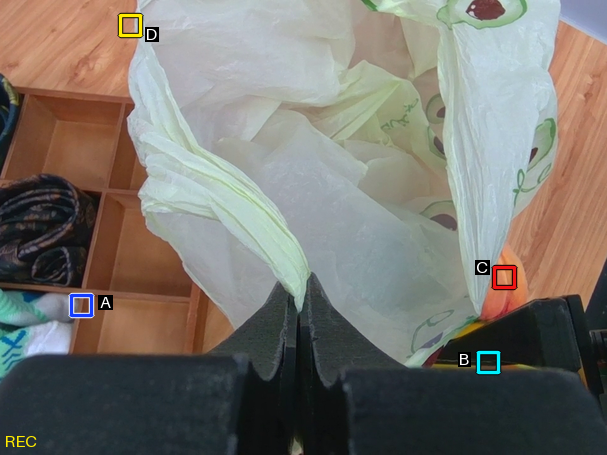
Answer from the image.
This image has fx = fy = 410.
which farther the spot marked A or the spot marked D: The spot marked D.
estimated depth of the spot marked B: 7.2 inches.
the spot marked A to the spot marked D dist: 11.9 inches.
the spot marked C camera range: 11.8 inches.
